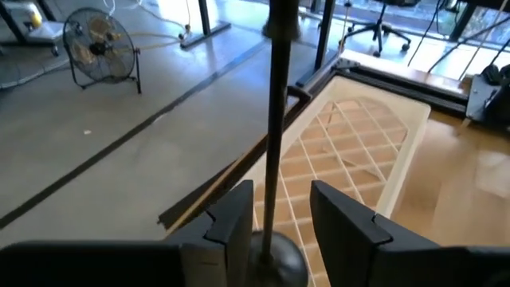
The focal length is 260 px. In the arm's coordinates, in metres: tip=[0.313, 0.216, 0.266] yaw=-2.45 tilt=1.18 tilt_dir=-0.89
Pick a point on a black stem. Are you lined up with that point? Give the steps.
Black stem: at (278, 119)
Spot straight below the gripper: (281, 191)
Gap right in the image ≈ -0.003 m
Gap up in the image ≈ 0.006 m
Image right, in the arm's axes = (cos(yaw), sin(yaw)) = (cos(-2.45), sin(-2.45)) = (-0.770, -0.638)
Image up, in the arm's axes = (-sin(yaw), cos(yaw)) = (0.638, -0.770)
Move = gap right × image right + gap up × image up = -0.003 × (-0.770, -0.638) + 0.006 × (0.638, -0.770) = (0.006, -0.003) m
Target = tip + move = (0.313, 0.216) + (0.006, -0.003) = (0.319, 0.213) m
Distance to move = √(0.006² + (-0.003)²) = 0.007 m
Lined up (within 0.02 m)? 0.007 < 0.02, so yes
